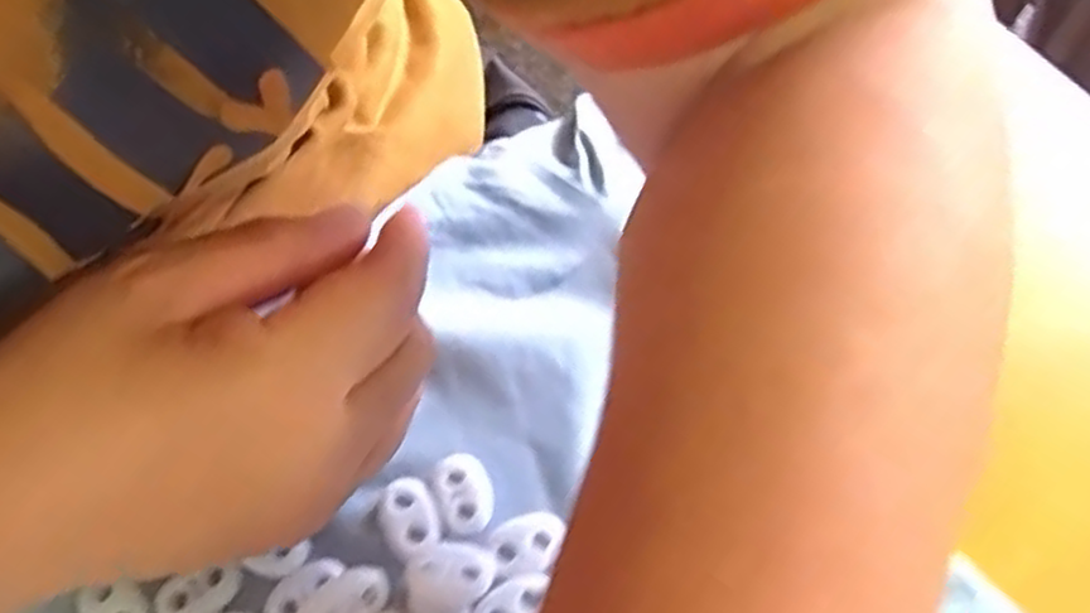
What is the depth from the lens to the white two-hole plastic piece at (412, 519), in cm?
24.0
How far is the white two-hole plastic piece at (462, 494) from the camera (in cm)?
24.5
